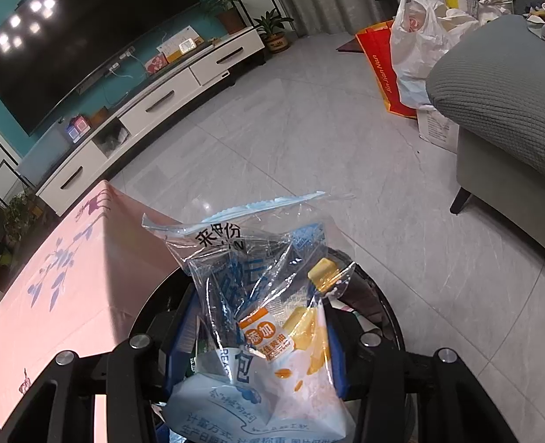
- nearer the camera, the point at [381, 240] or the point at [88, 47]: The point at [381, 240]
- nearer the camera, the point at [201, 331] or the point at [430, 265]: The point at [201, 331]
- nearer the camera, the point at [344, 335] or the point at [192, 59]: The point at [344, 335]
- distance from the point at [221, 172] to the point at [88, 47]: 151.3cm
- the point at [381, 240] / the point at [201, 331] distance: 60.2cm
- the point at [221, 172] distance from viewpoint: 110.0cm
